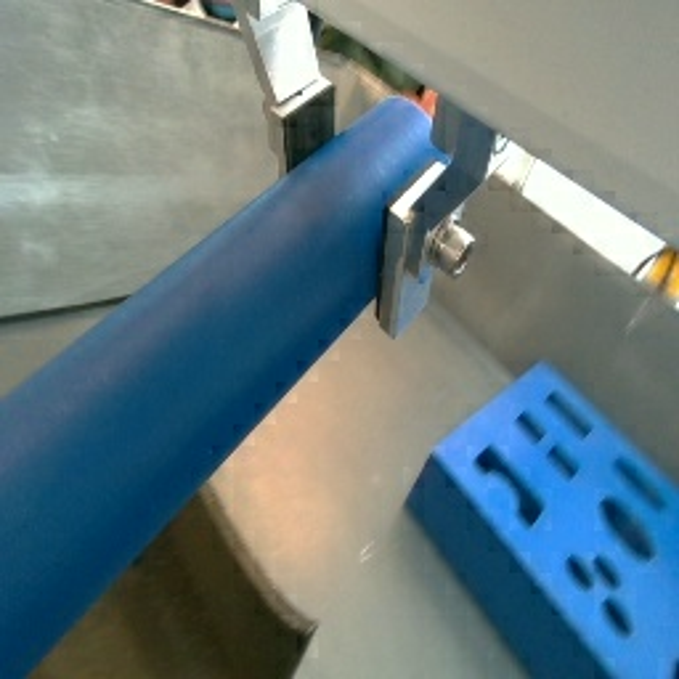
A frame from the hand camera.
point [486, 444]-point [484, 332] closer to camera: Point [486, 444].
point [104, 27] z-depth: 14.4 inches.
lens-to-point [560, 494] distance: 12.6 inches.
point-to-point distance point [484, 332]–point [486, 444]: 9.0 inches.
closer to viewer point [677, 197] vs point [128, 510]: Point [677, 197].
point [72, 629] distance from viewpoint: 7.8 inches.
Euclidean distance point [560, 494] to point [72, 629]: 12.9 inches.
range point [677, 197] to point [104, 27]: 17.4 inches.
